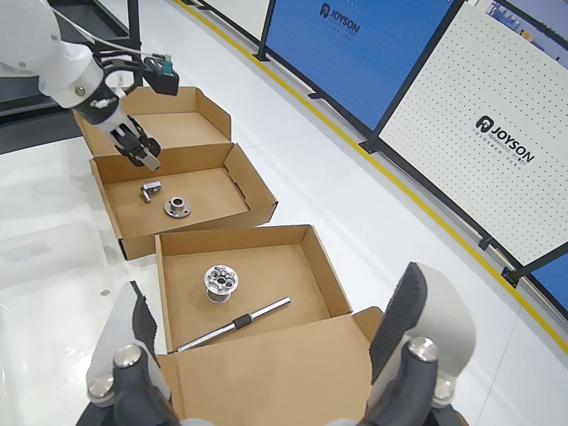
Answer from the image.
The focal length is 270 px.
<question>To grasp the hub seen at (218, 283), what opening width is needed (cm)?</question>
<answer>Approximately 5.4 cm</answer>
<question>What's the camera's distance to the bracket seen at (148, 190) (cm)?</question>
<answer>Approximately 54.8 cm</answer>
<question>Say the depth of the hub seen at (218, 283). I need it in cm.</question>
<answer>Approximately 45.3 cm</answer>
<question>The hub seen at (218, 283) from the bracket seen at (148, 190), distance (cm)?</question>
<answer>Approximately 26.4 cm</answer>
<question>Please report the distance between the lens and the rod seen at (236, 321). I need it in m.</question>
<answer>Approximately 0.453 m</answer>
